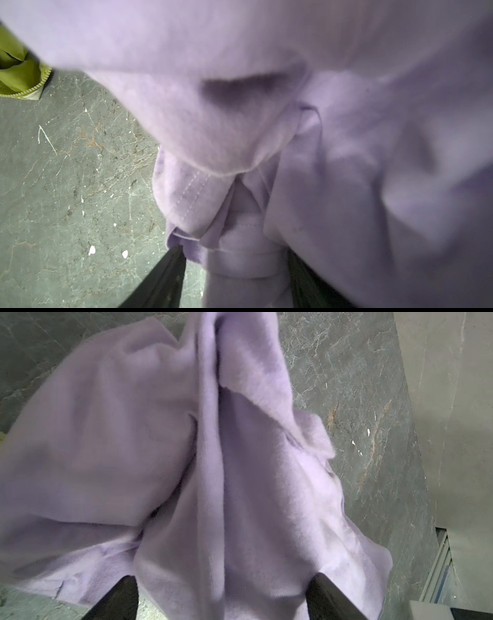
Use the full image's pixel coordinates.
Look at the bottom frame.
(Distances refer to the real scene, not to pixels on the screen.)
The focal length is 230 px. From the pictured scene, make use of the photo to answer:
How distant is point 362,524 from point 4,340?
1.234 feet

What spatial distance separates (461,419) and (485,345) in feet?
0.40

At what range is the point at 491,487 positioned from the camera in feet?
1.63

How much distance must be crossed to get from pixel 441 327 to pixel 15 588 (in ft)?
2.08

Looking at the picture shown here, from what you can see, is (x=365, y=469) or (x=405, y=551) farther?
(x=405, y=551)

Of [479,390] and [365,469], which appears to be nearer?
[365,469]

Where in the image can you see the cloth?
(143, 441)

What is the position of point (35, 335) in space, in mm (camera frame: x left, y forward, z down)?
(111, 109, -64)

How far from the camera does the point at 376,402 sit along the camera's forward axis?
36.5cm

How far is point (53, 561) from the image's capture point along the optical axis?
0.10 meters

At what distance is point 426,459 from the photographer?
547 mm

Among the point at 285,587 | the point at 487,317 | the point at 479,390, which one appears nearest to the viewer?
the point at 285,587

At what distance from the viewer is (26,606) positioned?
0.351ft

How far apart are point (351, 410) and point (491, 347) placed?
0.30m

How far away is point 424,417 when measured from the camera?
0.52 meters

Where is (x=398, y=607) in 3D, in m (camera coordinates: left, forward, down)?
(-0.237, 0.400, 0.209)

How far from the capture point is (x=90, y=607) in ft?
0.40

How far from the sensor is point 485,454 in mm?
480
